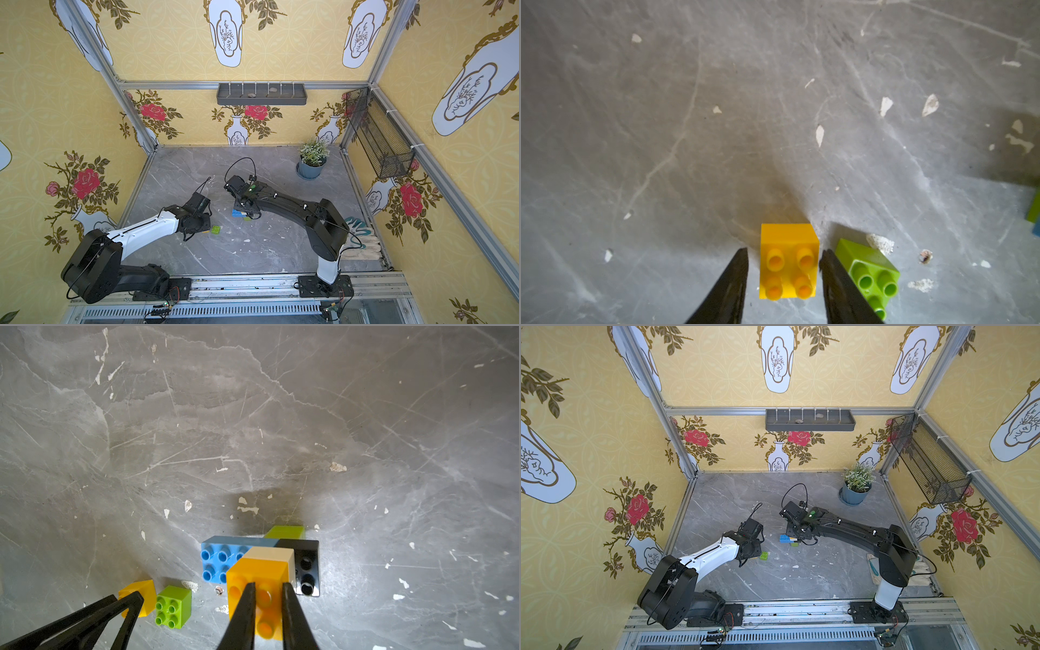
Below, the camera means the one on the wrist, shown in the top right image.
end effector lateral offset to the green brick near <869, 269> (meters; count left as positive): -0.049
the loose yellow brick near <788, 260> fingertip range (meters): 0.005
